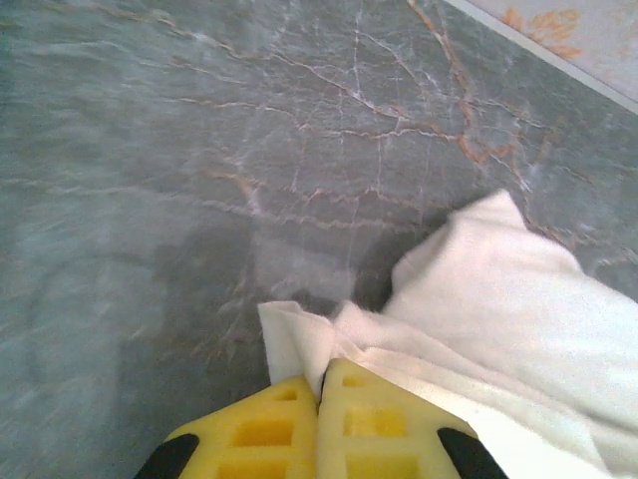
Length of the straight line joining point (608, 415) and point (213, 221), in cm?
15.4

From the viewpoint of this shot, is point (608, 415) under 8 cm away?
No

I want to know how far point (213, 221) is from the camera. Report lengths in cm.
12.4

